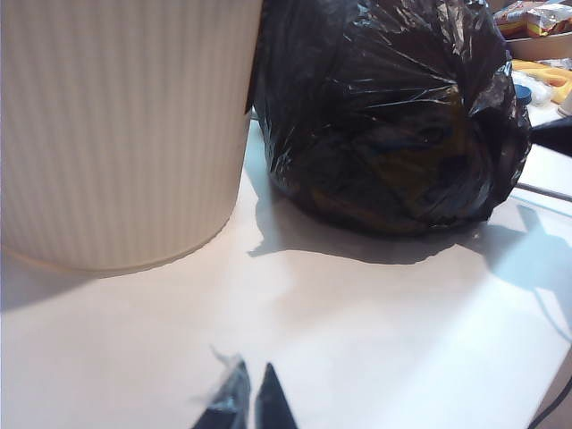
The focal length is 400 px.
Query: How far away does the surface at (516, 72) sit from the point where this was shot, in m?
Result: 0.783 m
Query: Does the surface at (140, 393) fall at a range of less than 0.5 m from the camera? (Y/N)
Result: Y
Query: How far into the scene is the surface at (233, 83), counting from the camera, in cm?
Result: 24.3 cm
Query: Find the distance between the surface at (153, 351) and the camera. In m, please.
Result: 0.233 m
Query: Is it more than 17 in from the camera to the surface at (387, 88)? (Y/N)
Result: N
